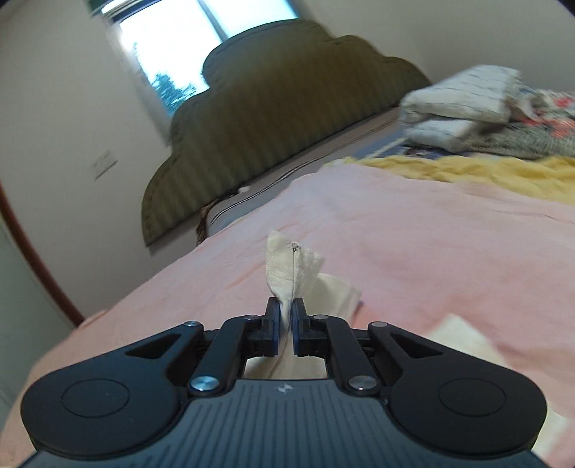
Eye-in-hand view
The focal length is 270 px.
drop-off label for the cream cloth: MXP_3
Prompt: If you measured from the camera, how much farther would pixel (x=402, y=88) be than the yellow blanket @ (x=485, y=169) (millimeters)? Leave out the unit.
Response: 1080

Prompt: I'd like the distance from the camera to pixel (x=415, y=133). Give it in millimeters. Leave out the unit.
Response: 692

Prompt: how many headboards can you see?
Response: just one

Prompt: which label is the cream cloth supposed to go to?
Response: The cream cloth should go to MXP_3.

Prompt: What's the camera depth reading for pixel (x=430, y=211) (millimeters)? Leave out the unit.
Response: 339

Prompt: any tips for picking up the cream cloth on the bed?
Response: Pinch a raised fold between the fingertips and lift slowly so it doesn't drag the bedding along.

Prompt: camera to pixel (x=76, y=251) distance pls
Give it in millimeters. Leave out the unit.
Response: 1210

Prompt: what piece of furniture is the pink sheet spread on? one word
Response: Bed

